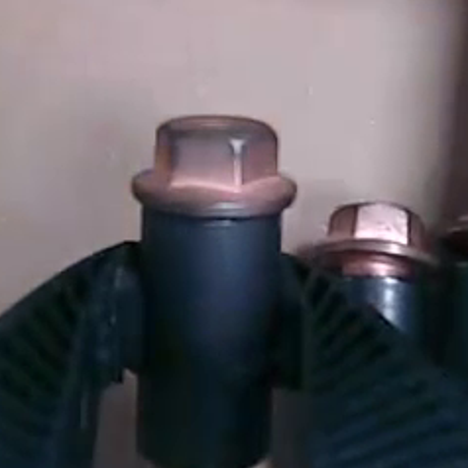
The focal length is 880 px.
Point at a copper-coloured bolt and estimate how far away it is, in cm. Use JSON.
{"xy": [215, 164], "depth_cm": 11.9}
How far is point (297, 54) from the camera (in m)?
0.176
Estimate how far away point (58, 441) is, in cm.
9.2
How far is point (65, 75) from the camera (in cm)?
18.0
